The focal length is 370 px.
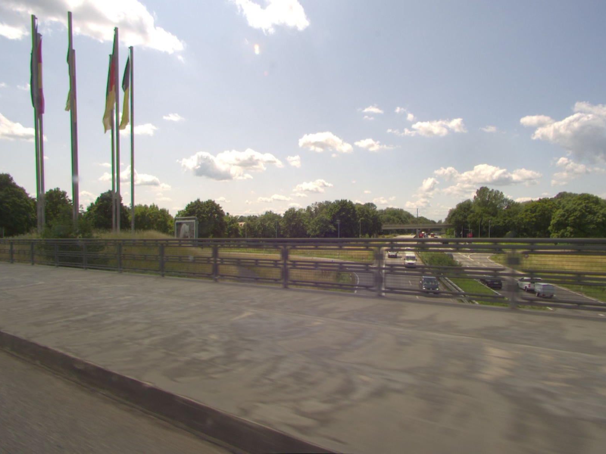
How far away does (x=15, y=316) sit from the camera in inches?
236

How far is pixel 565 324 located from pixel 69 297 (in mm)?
34819

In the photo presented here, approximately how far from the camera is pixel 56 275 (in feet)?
36.7

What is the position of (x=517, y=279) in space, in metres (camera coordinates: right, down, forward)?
(3.23, 0.76, 5.56)

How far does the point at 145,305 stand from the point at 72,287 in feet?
11.0

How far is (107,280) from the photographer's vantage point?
9909mm

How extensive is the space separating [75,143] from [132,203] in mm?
7861

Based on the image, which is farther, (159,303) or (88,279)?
(88,279)

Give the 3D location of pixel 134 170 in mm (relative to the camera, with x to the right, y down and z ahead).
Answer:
(-17461, -5599, 38840)

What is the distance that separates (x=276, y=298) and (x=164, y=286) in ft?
11.0

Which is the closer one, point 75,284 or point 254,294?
point 254,294

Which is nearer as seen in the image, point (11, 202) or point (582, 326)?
point (582, 326)

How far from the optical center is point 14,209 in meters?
68.0

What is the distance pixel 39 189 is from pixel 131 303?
3384 cm

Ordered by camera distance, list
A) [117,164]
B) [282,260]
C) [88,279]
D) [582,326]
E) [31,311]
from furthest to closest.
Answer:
[117,164], [582,326], [88,279], [282,260], [31,311]

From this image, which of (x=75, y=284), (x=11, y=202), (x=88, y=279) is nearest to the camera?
(x=75, y=284)

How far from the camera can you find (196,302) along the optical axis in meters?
6.68

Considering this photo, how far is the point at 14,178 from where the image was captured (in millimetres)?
72894

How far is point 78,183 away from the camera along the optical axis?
39780 mm

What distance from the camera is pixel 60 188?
79635mm

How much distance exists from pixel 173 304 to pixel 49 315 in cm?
188

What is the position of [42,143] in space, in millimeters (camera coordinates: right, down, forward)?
(-25241, -7806, 36409)

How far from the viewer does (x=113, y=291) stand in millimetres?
8280
